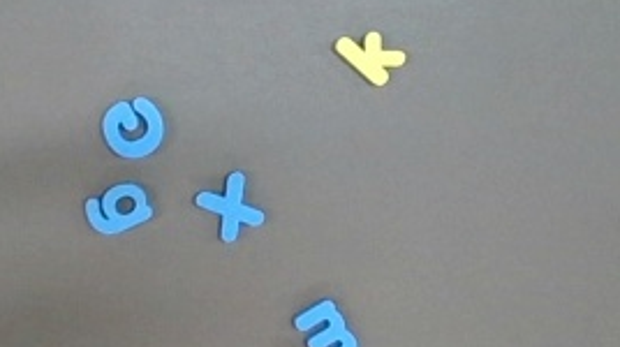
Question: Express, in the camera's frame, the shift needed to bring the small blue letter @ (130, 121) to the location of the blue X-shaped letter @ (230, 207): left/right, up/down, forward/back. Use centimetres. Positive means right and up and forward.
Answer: [5.3, -4.6, 0.7]

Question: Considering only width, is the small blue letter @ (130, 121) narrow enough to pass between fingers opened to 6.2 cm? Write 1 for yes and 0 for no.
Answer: 1

